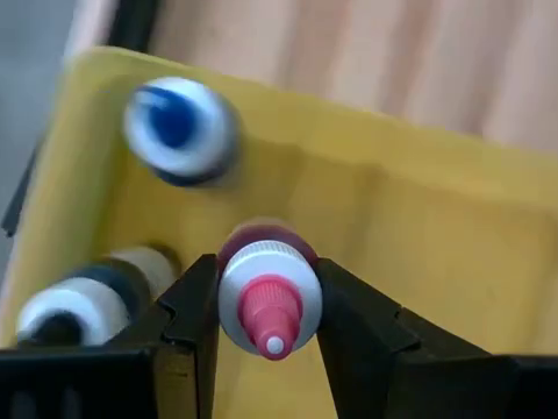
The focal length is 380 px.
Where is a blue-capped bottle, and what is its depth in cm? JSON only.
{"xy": [179, 118], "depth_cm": 9.9}
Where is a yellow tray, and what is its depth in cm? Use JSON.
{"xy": [466, 222], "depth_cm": 19.9}
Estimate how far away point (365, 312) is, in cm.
7.3
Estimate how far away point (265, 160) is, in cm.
20.3
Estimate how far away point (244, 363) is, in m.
0.206
